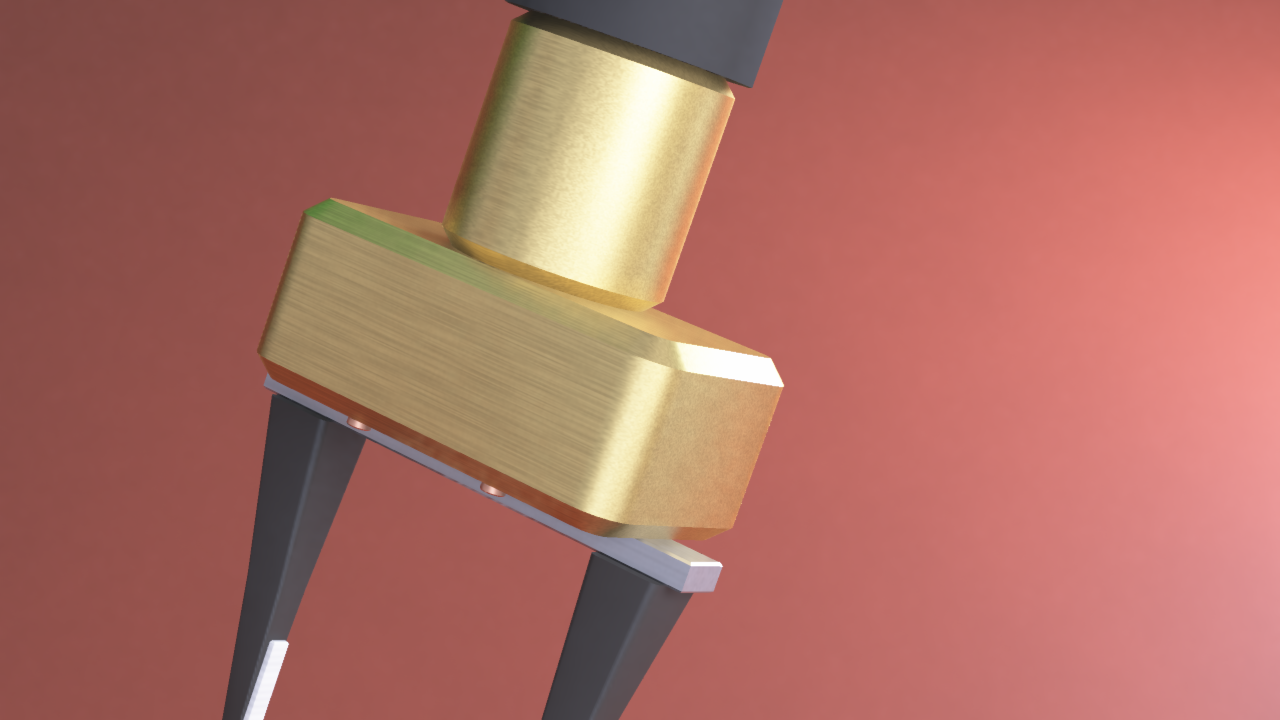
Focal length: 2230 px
which of the spot at (539, 313) and the spot at (1182, 525) does the camera see from farther away
The spot at (1182, 525).

Estimate how far from the lens the spot at (454, 595) is. A rough figure will do.
98 centimetres.

How far away does the spot at (1011, 82) sit from the point where this was shot? A rough figure will do.
142 centimetres.

